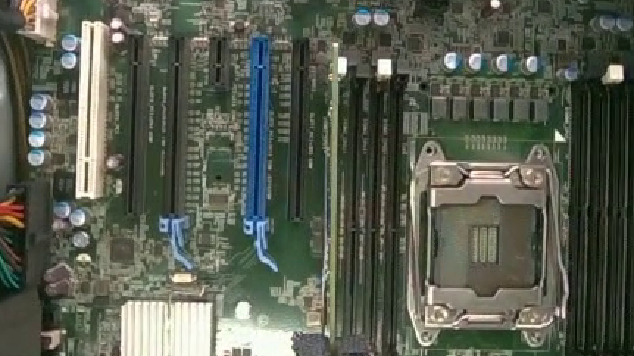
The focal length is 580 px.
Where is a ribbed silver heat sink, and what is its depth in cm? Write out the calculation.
Location: (169, 346)
Endpoints: (121, 346), (212, 346)
Apparent size = 212 - 121 = 91 px
True size: about 4.5 cm
Depth = focal length * true size / apparent size = 580 * 4.5 / 91 = 28.7 cm
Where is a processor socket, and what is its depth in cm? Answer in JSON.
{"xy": [481, 240], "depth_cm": 29.6}
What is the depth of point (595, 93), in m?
0.294
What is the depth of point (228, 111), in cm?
29.7
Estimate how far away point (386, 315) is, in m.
0.295
